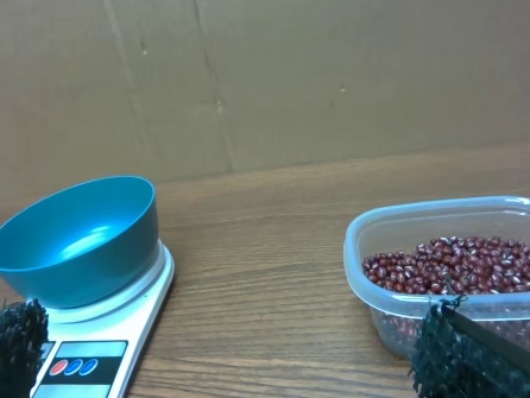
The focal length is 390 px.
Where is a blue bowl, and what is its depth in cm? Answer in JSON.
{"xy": [44, 239], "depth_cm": 42.9}
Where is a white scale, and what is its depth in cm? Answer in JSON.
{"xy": [100, 332], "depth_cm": 34.2}
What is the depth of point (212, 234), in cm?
49.3
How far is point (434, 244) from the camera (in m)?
0.315
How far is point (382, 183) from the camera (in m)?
0.518
